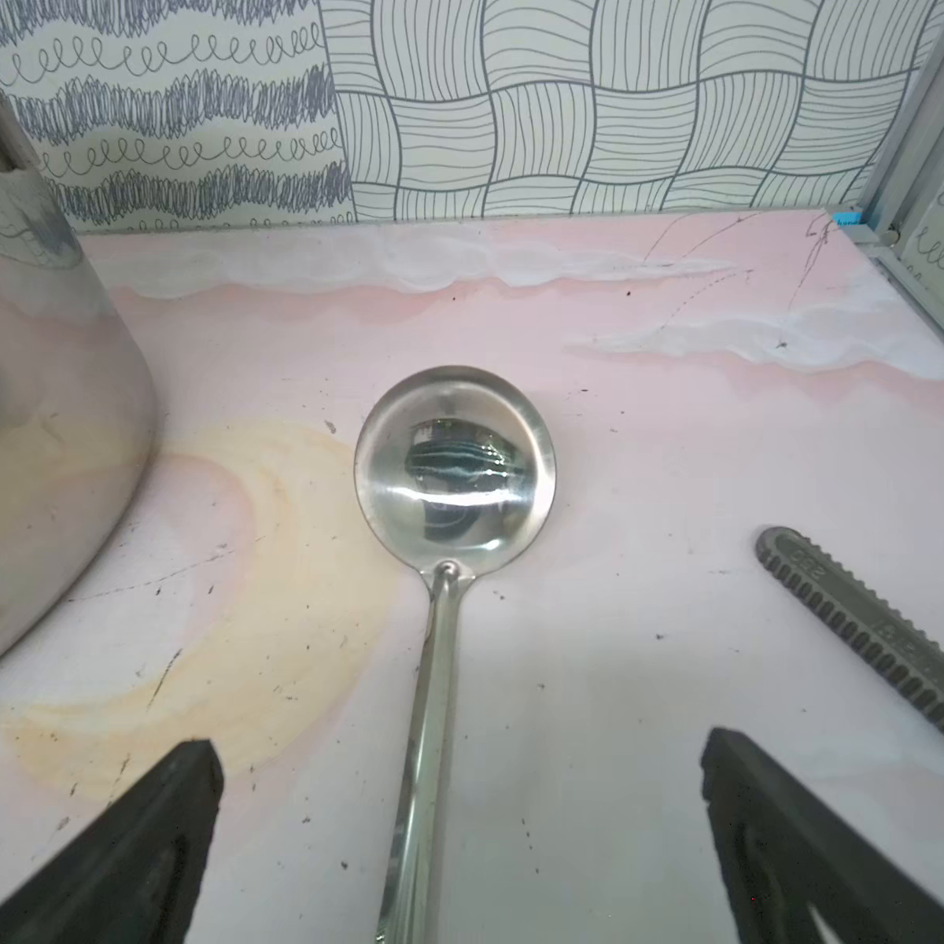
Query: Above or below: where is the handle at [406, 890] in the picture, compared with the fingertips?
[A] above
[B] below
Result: [B]
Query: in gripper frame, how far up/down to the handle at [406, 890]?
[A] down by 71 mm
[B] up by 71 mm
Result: [A]
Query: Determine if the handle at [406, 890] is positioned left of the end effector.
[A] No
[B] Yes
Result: [B]
